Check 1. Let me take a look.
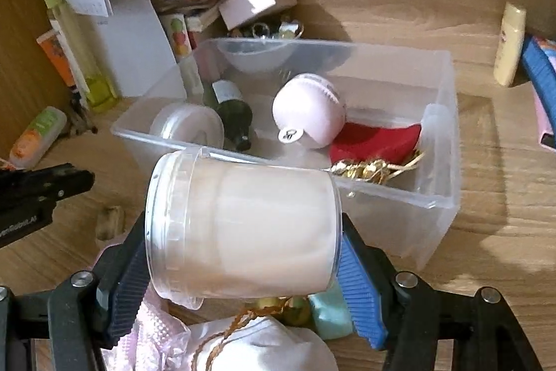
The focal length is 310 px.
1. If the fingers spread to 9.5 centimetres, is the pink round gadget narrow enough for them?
Yep
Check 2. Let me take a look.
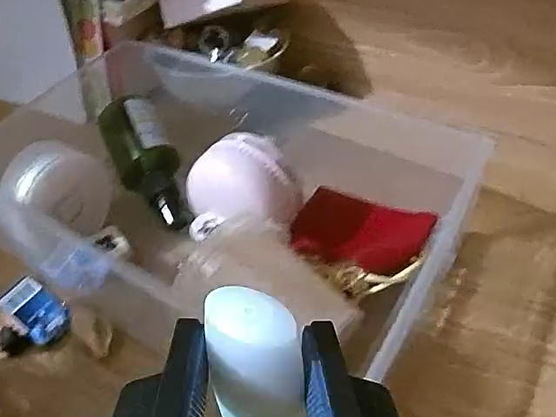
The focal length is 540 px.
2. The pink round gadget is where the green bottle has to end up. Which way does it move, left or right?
Right
